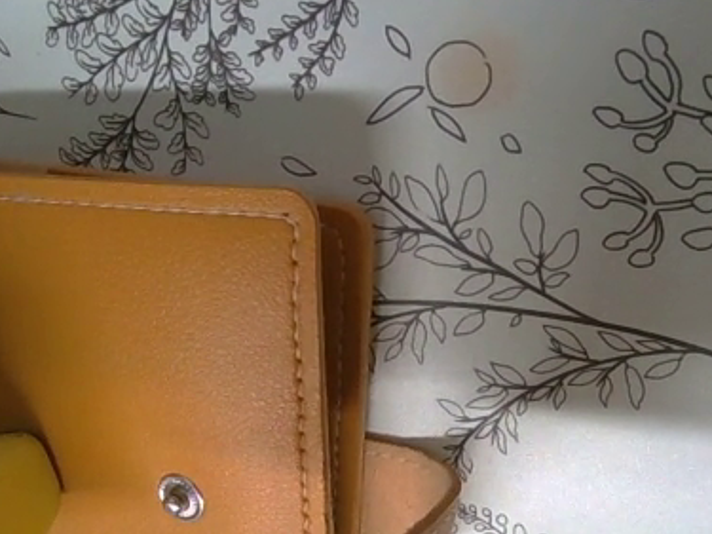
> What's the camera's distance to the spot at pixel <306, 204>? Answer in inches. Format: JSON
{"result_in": 3.9}
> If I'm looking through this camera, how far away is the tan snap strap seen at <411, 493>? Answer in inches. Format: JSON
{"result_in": 5.0}
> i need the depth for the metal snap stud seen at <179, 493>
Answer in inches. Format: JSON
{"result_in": 4.8}
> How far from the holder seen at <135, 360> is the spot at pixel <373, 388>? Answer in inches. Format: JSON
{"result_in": 1.5}
